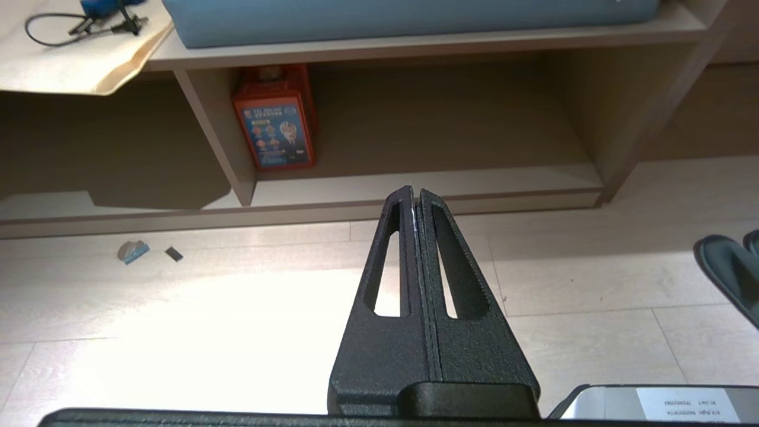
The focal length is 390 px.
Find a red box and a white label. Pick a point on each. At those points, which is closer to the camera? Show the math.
Red box: pixel (273, 101), depth: about 76.5 cm
White label: pixel (673, 404), depth: about 43.0 cm
Compare the depths: 43.0 < 76.5
Closer: white label
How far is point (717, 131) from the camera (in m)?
1.028
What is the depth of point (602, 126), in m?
0.837
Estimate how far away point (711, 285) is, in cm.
77.7
